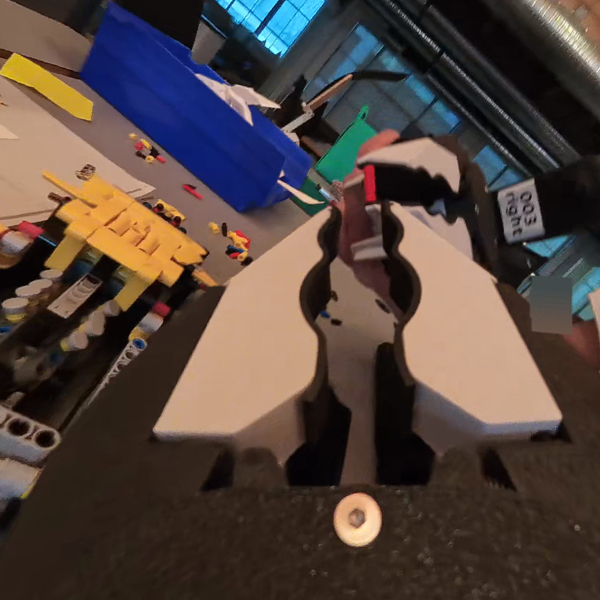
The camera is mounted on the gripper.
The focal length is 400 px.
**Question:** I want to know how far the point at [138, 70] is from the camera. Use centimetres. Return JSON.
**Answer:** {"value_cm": 49.6}

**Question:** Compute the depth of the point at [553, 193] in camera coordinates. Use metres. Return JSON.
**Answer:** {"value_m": 0.229}

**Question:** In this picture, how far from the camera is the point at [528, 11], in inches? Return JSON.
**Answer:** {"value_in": 105.4}

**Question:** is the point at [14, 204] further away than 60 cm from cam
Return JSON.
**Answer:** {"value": false}

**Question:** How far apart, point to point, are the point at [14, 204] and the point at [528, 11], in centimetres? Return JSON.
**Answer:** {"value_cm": 391.3}

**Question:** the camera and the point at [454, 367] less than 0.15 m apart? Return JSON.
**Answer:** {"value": true}

